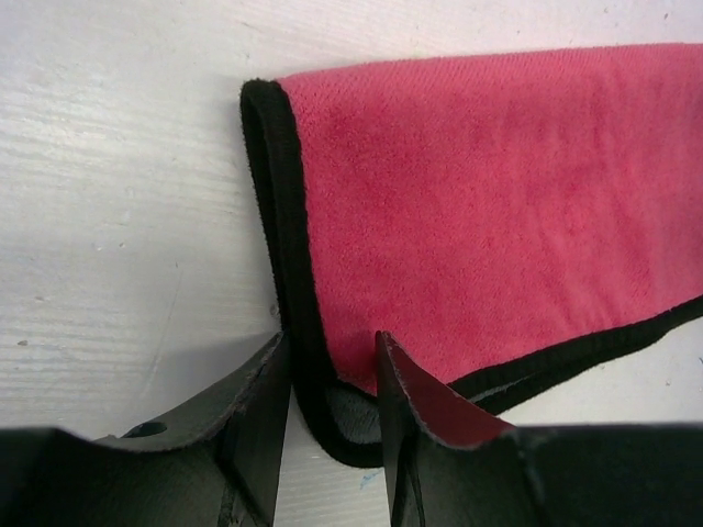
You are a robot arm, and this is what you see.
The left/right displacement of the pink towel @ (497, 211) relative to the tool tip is 6.4 centimeters to the right.
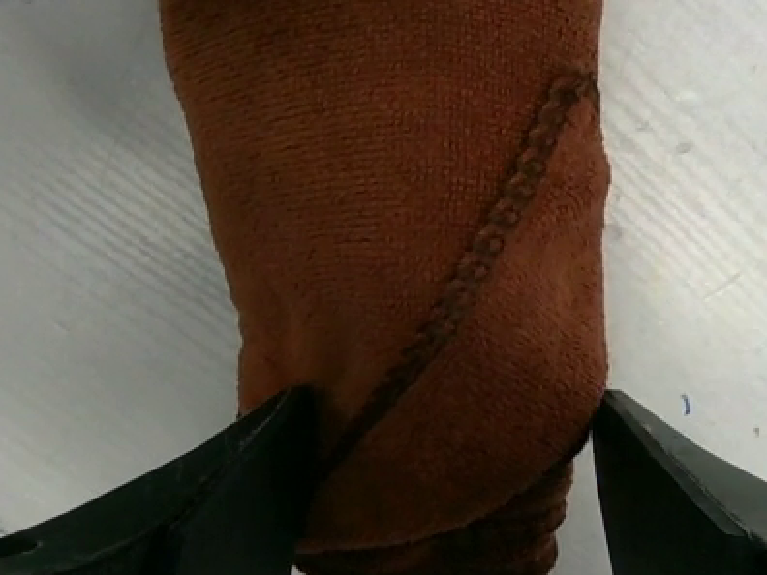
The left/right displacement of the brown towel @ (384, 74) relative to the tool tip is 1.1 centimeters to the left.
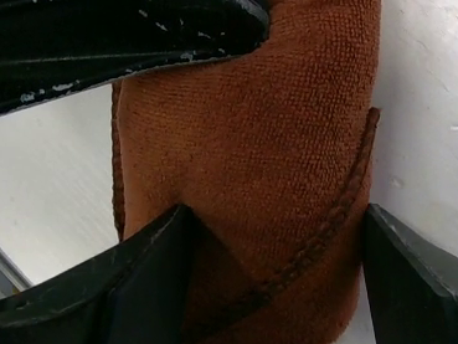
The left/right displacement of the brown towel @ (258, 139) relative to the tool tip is 0.4 centimeters to the left.
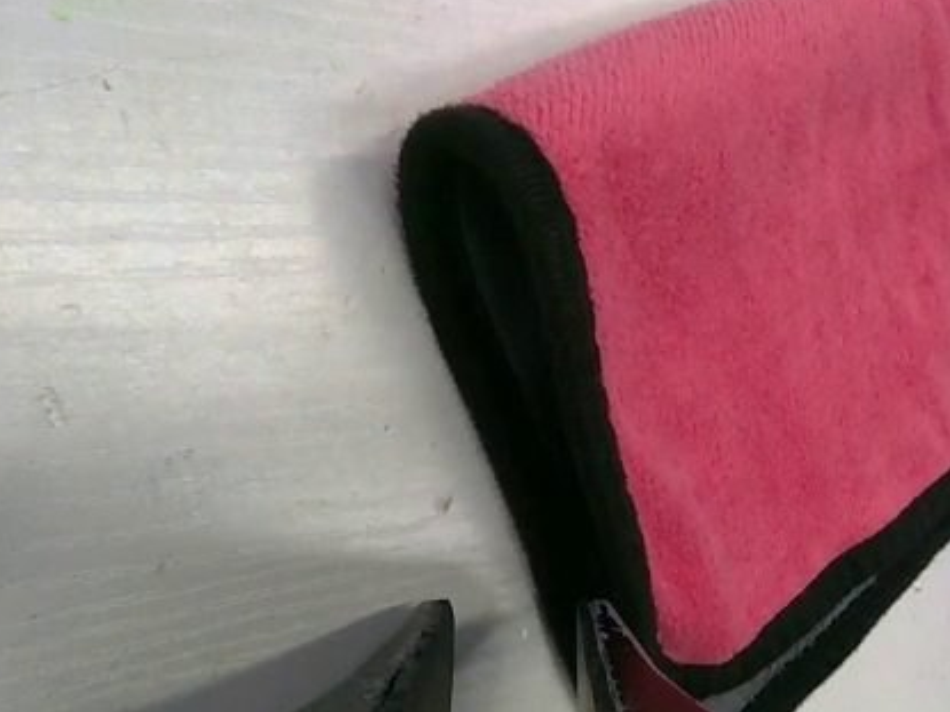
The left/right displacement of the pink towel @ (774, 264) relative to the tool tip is 5.3 centimeters to the right.
